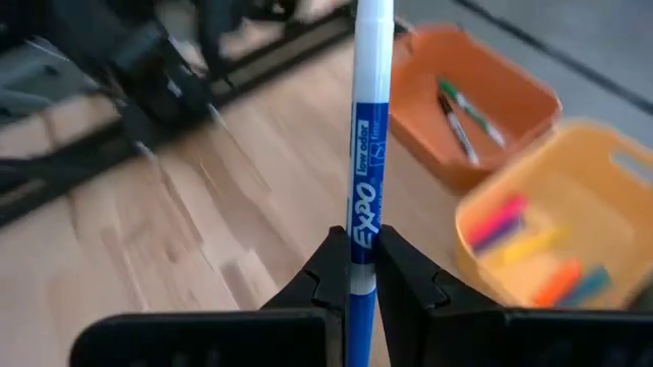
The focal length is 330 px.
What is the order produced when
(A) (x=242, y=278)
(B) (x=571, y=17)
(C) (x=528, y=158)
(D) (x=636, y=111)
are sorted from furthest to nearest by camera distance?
(B) (x=571, y=17)
(D) (x=636, y=111)
(A) (x=242, y=278)
(C) (x=528, y=158)

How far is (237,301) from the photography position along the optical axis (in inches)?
13.89

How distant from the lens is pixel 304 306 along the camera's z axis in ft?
0.196

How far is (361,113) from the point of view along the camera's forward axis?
0.087m

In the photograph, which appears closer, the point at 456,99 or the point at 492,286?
the point at 492,286

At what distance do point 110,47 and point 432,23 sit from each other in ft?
6.398

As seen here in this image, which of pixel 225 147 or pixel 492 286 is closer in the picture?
pixel 492 286

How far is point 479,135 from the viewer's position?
0.429 meters

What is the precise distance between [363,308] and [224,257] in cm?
31.1

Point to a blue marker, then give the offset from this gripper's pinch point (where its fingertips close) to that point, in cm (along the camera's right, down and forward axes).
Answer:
[367,153], offset (-0.1, -2.7, -2.0)

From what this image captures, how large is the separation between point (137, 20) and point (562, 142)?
1.590ft

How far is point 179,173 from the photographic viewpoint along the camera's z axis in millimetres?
444

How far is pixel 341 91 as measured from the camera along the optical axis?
0.500m

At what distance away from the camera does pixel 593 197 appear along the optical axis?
0.369 m

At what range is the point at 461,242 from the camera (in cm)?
28.6

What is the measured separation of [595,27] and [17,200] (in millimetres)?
2438

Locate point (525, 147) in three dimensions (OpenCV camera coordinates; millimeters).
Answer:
(198, -37, 335)

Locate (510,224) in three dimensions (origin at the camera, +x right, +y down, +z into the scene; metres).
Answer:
(0.197, 0.045, 0.361)
